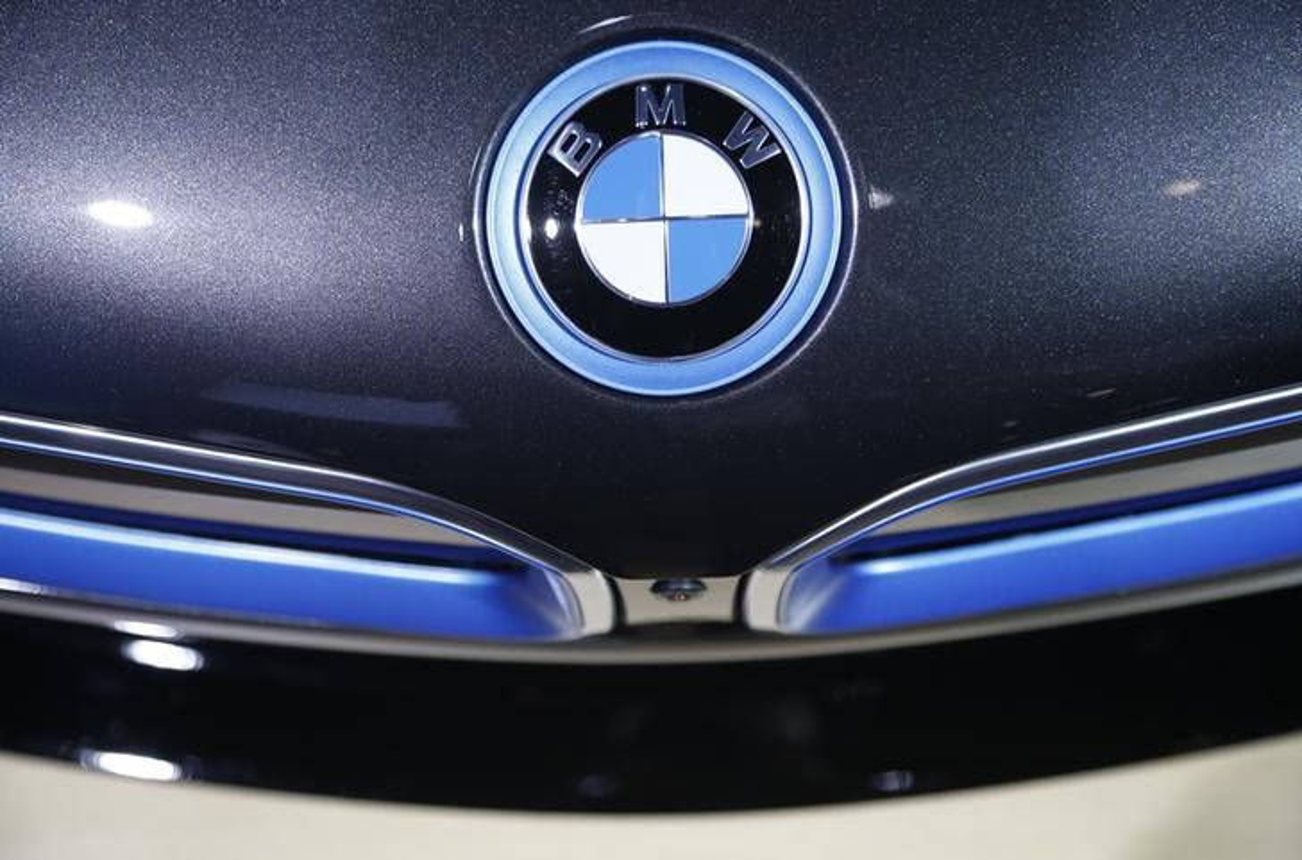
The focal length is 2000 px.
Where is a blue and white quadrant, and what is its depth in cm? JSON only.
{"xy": [664, 219], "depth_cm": 58.5}
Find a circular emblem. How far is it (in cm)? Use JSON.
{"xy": [664, 217], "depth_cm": 58.5}
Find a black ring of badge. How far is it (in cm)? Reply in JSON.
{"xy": [673, 319], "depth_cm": 59.4}
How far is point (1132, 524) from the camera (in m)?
0.65
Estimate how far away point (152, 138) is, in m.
0.60
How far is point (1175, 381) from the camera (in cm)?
61.4
